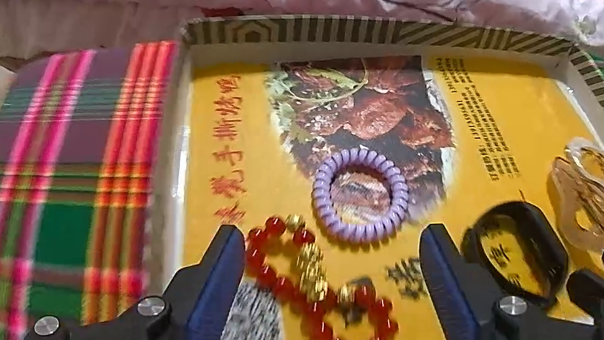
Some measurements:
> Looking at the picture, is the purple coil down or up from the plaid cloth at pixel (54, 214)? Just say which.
up
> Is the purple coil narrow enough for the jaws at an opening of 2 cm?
no
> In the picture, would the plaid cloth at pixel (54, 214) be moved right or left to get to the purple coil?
right
